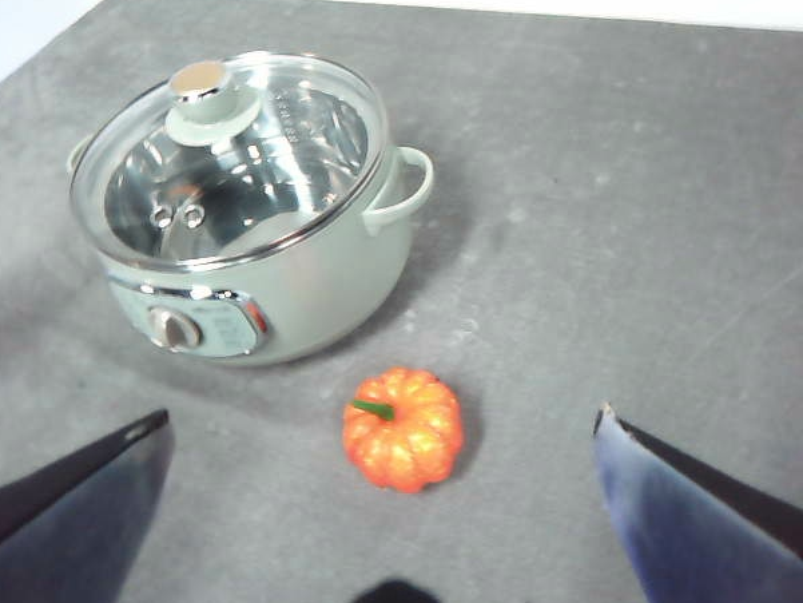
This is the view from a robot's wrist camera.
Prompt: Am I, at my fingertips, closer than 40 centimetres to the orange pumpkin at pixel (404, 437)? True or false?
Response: true

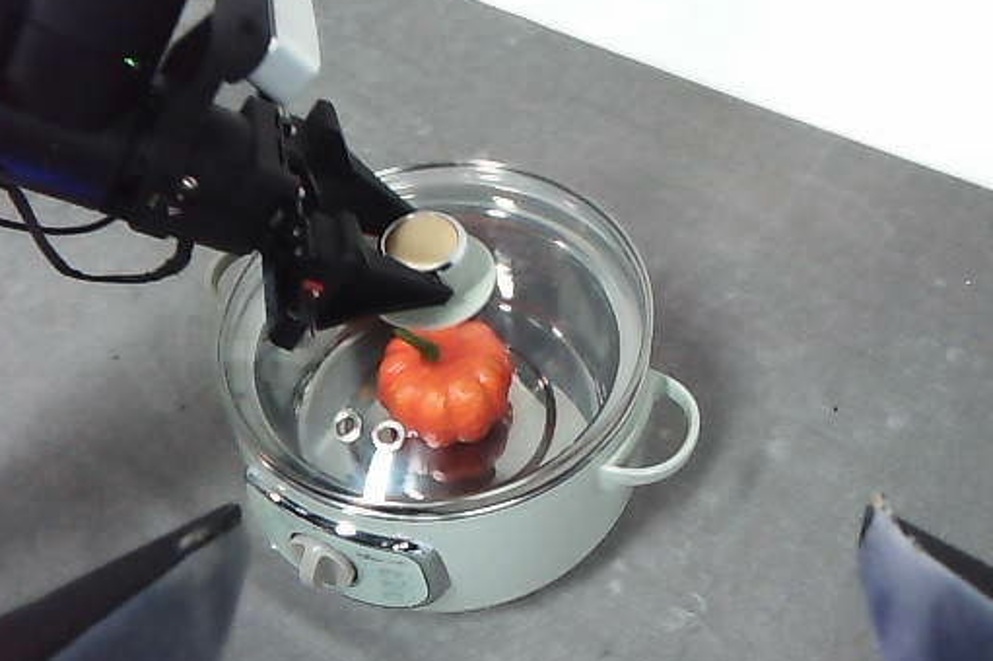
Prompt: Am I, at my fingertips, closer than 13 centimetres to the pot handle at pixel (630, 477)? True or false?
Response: false

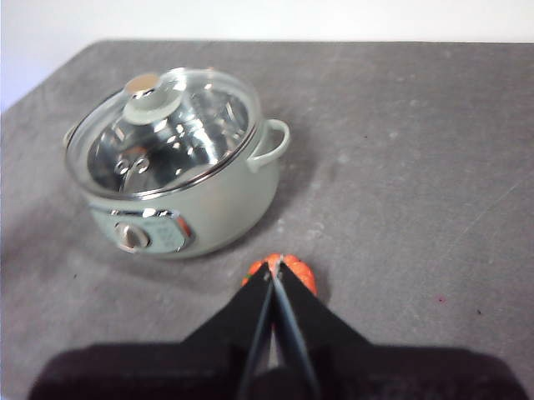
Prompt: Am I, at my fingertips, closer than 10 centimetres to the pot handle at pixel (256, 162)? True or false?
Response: false

